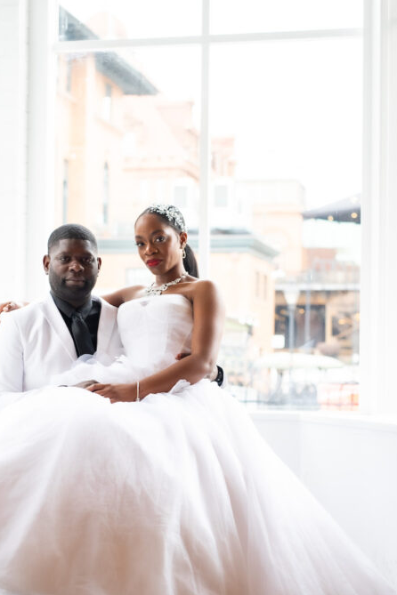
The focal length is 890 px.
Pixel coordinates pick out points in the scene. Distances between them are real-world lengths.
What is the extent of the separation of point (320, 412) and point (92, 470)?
1.92m

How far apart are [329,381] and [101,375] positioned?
157 centimetres

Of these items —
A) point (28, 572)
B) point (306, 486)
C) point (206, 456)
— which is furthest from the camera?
point (306, 486)

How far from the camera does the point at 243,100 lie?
4.42 metres

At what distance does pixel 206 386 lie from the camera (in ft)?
10.2

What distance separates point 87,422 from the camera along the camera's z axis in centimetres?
252

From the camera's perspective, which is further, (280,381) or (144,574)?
(280,381)

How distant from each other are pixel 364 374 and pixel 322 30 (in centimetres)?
165

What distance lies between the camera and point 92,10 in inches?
180

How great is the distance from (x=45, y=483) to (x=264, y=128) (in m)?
2.55

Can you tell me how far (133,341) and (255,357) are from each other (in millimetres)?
1209

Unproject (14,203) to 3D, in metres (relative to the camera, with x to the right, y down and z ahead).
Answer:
(-0.89, -0.45, 4.28)

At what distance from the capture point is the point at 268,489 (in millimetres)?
2805

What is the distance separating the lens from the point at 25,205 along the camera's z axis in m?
4.40

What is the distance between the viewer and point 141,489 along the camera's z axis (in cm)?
244

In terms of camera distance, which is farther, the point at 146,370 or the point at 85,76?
the point at 85,76

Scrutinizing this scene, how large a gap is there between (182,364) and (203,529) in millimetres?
693

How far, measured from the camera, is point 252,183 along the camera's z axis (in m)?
4.41

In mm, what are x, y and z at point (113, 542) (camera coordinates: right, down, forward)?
(-229, 663, 2366)

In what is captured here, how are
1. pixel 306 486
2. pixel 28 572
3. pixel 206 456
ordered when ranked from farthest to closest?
1. pixel 306 486
2. pixel 206 456
3. pixel 28 572

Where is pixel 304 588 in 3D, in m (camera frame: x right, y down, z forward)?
(0.32, 0.87, 2.63)

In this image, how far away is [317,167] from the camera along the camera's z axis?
14.3 feet

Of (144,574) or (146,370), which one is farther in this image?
(146,370)
